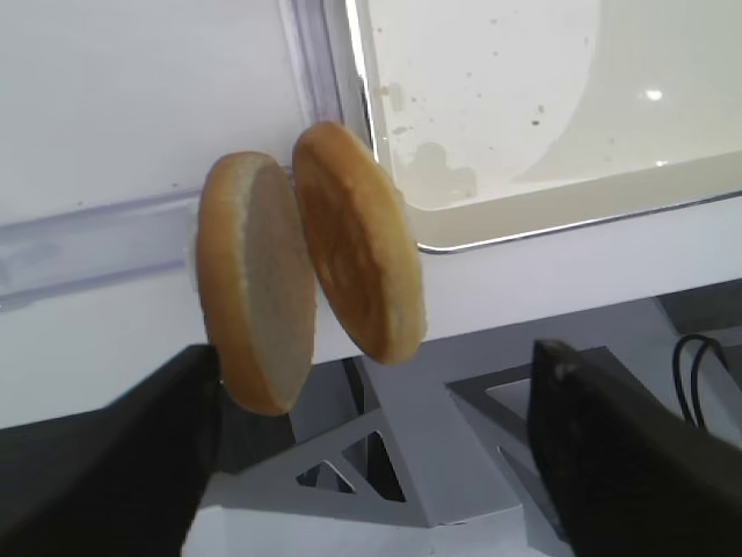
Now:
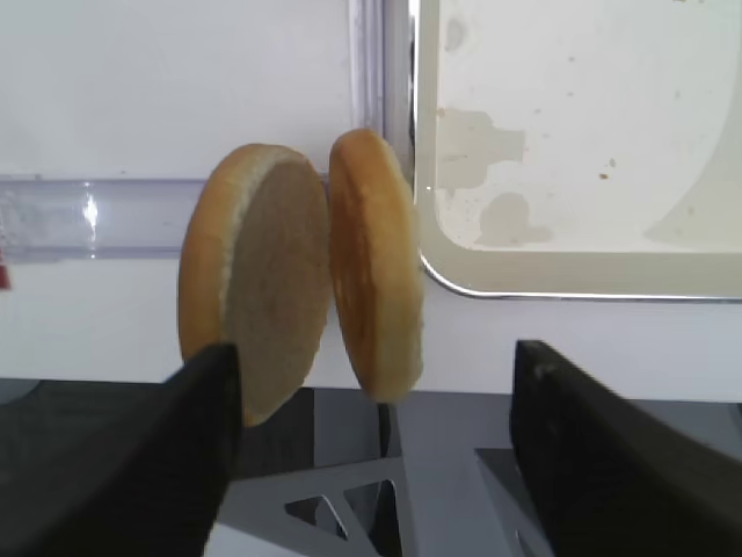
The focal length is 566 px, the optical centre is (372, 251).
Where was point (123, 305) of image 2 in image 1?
[107, 332]
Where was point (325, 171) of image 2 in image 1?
[286, 164]
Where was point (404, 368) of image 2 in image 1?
[414, 331]
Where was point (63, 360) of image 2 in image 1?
[54, 398]
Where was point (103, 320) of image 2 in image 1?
[89, 351]
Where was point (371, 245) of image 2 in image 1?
[368, 231]
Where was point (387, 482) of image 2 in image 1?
[374, 433]
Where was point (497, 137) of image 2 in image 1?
[438, 104]
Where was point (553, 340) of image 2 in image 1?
[514, 275]
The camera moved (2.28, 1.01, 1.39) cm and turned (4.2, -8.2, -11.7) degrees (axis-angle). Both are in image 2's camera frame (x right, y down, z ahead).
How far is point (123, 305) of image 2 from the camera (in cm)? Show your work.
Same point in image 1: (107, 332)
Lens distortion: small
Without the rotation = (107, 332) rotated by (-4.2, 8.2, 11.7) degrees = (183, 324)
Shift in x = 183 − 123 = 60 px
Pixels from centre = 183 − 372 = -189 px
Depth = (focal length × move right − pixels from centre × move ahead) / shift = (566 × 2.28 − (-189) × 1.39) / 60 = (1290.48 − (-262.71)) / 60 = 1553.19 / 60 = 25.9 cm
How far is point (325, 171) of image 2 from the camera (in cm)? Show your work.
Same point in image 1: (286, 164)
Lens distortion: small
Without the rotation = (286, 164) rotated by (-4.2, 8.2, 11.7) degrees = (382, 199)
Shift in x = 382 − 325 = 57 px
Pixels from centre = 382 − 372 = 10 px
Depth = (focal length × move right − pixels from centre × move ahead) / shift = (566 × 2.28 − 10 × 1.39) / 57 = (1290.48 − 13.9) / 57 = 1276.58 / 57 = 22.4 cm
